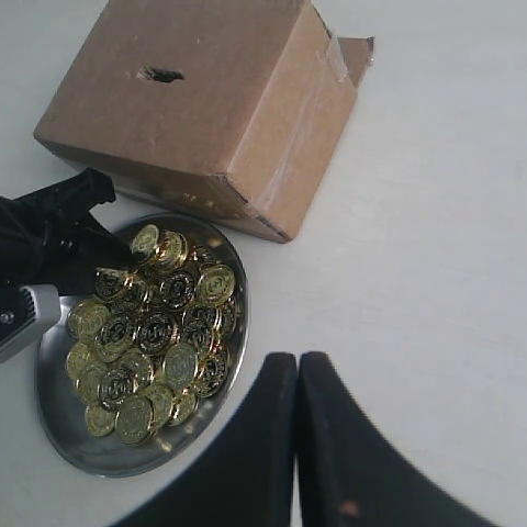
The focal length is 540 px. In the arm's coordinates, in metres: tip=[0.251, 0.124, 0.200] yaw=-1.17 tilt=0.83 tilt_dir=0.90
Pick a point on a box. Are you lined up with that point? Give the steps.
Box: pixel (212, 104)
Where the gripper would land if lowered vertically: (471, 423)
Gap right in the image: about -0.128 m
Gap up in the image: about 0.193 m
Image right, in the arm's axes = (cos(yaw), sin(yaw)) = (cos(-1.17), sin(-1.17)) = (0.390, -0.921)
Image up, in the arm's axes = (-sin(yaw), cos(yaw)) = (0.921, 0.390)
Move = gap right * image right + gap up * image up = -0.128 * (0.390, -0.921) + 0.193 * (0.921, 0.390) = (0.128, 0.193) m
Target = tip + move = (0.251, 0.124) + (0.128, 0.193) = (0.379, 0.317) m
Length of the move = sqrt(0.128^2 + 0.193^2) = 0.232 m
Lined up (within 0.02 m)? 0.232 >= 0.02, so no
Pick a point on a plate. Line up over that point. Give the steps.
Plate: pixel (102, 456)
Where the gripper would land if lowered vertically: (471, 423)
Gap right in the image: about -0.267 m
Gap up in the image: about -0.022 m
Image right, in the arm's axes = (cos(yaw), sin(yaw)) = (cos(-1.17), sin(-1.17)) = (0.390, -0.921)
Image up, in the arm's axes = (-sin(yaw), cos(yaw)) = (0.921, 0.390)
Move = gap right * image right + gap up * image up = -0.267 * (0.390, -0.921) + (-0.022) * (0.921, 0.390) = (-0.124, 0.237) m
Target = tip + move = (0.251, 0.124) + (-0.124, 0.237) = (0.127, 0.361) m
Length of the move = sqrt((-0.124)^2 + 0.237^2) = 0.267 m
Lined up to begin with (within 0.02 m)? 0.267 >= 0.02, so no
